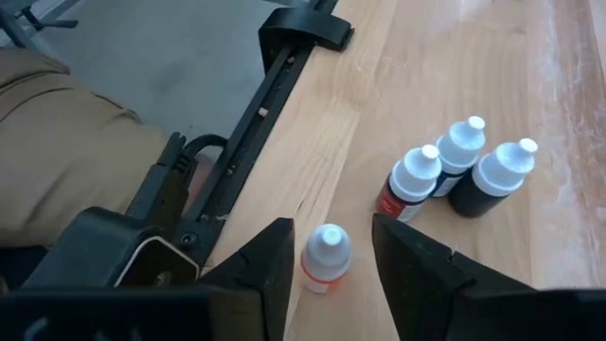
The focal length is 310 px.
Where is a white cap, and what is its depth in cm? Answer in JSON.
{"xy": [326, 258], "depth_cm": 9.7}
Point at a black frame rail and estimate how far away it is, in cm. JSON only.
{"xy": [275, 96], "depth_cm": 18.7}
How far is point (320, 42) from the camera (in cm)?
20.5
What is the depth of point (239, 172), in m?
0.158
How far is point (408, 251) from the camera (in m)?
0.075
